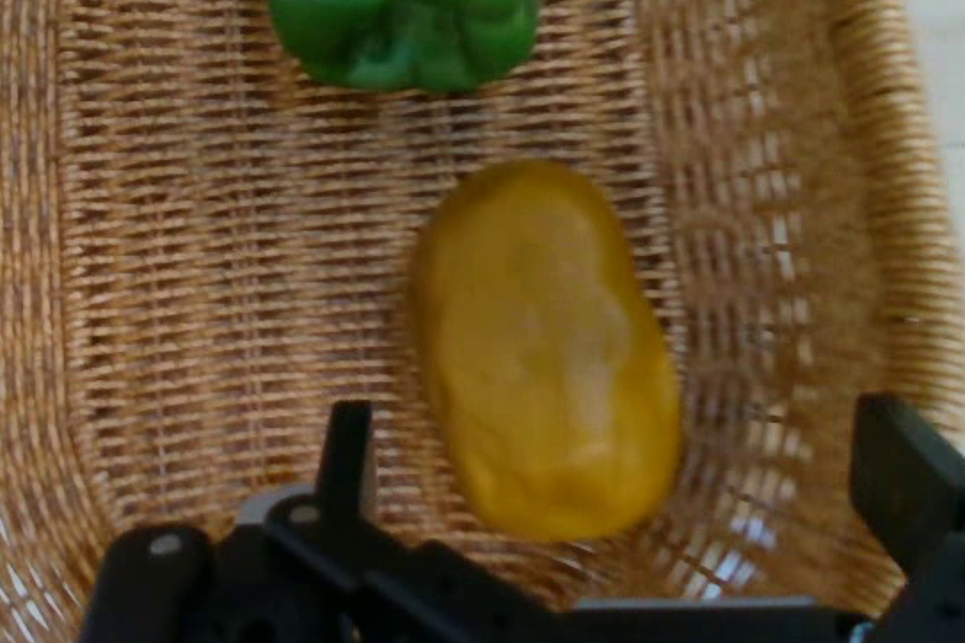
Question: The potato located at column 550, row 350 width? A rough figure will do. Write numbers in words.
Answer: Six centimetres

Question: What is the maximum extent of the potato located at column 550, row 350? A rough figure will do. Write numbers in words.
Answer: Nine centimetres

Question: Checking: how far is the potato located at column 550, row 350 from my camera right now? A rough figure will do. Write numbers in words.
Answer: Twenty-four centimetres

